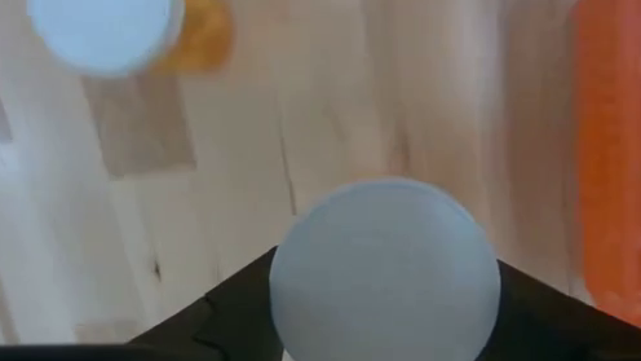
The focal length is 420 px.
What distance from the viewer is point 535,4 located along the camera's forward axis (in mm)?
168

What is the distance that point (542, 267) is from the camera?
0.189 metres

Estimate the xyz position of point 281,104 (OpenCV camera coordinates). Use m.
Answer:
(-0.018, -0.034, 0.189)

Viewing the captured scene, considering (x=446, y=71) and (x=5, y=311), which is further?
(x=5, y=311)

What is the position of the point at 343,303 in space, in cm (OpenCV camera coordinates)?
(0.4, 2.3, 7.8)

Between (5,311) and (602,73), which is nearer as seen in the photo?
(602,73)

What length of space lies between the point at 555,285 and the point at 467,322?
143 millimetres

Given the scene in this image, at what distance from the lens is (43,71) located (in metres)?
0.200

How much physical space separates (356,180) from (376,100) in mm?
37

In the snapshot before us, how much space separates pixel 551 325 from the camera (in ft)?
0.204

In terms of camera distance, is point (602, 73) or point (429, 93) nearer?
point (602, 73)

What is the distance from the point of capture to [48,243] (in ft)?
0.713

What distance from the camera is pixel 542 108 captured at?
0.176m

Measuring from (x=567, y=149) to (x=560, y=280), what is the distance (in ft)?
0.199

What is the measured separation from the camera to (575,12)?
0.166 metres

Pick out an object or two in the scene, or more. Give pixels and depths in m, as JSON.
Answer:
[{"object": "pill bottle", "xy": [384, 286], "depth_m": 0.076}, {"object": "white cap", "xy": [384, 212], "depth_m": 0.076}]

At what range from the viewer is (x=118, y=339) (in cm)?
22.4

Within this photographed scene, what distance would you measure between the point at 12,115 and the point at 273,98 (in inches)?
5.10
